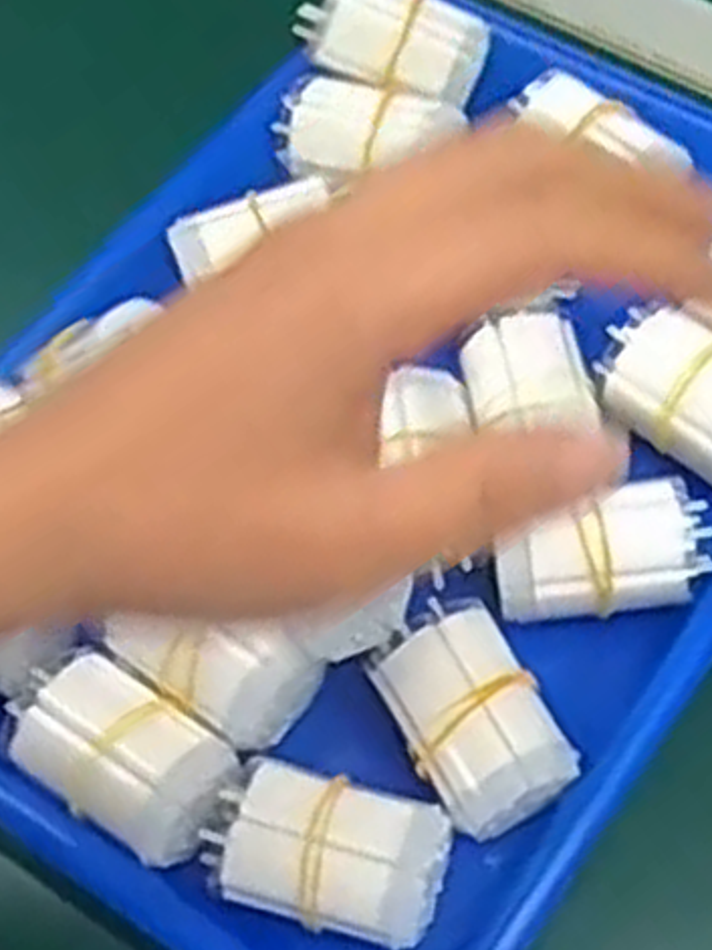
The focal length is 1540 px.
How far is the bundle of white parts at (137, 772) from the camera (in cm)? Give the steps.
Edges: (10, 706), (200, 844)
Real size ≈ 6.6 cm
Size in pixels = √((200 − 10)² + (844 − 706)²) = 235 px
Depth = focal length × real size / size in pixels = 1540 × 6.6 / 235 = 43.3 cm
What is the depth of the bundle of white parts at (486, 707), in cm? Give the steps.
Edges: (412, 630), (534, 815)
Real size ≈ 6.3 cm
Size in pixels = √((534 − 412)² + (815 − 630)²) = 222 px
Depth = focal length × real size / size in pixels = 1540 × 6.3 / 222 = 43.7 cm
